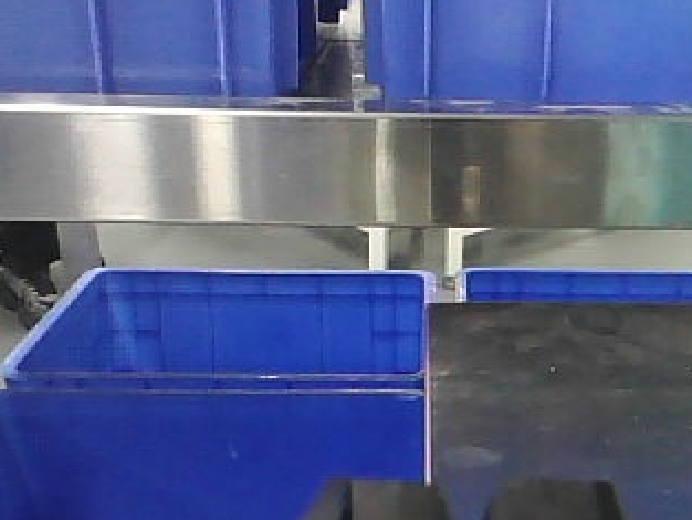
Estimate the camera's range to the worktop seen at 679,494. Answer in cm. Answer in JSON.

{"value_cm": 41.3}

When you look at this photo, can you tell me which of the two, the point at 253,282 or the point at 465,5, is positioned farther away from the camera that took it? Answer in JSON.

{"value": "point at 253,282"}

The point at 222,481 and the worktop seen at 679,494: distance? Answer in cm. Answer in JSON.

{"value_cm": 66.1}

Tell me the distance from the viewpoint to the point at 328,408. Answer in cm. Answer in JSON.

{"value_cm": 98.9}

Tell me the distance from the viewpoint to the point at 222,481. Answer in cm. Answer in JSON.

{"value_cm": 101.6}

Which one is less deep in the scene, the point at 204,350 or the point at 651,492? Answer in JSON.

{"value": "point at 651,492"}

